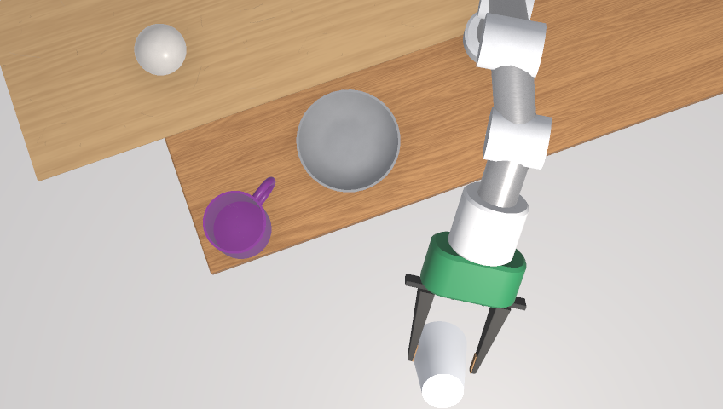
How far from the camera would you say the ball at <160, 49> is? Around 1.55 metres.
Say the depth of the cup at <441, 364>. Around 1.34 metres.
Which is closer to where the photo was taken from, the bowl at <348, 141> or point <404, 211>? The bowl at <348, 141>.
